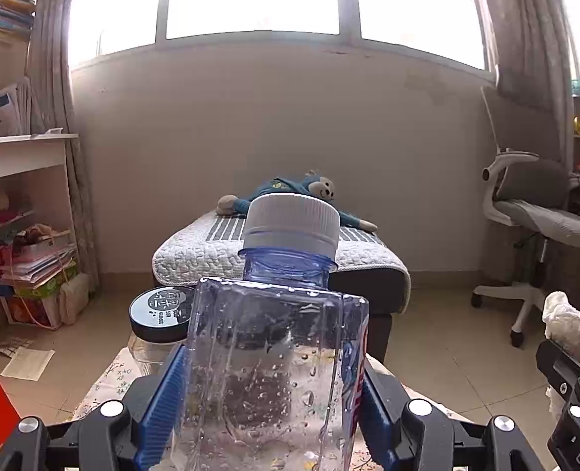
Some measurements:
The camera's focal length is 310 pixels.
camera-to-empty plastic bottle at (268, 406) distance: 7.3 cm
point (291, 210)/point (254, 134) farther from lens: point (254, 134)
lens-to-point (488, 149) distance: 119.8 cm
point (150, 389) camera distance: 7.5 cm
point (373, 307) depth: 64.7 cm
estimated 3D distance, point (254, 134) to the empty plastic bottle at (268, 406): 116.2 cm
distance camera to point (144, 233): 120.7 cm
lens-to-point (229, 12) distance: 102.1 cm
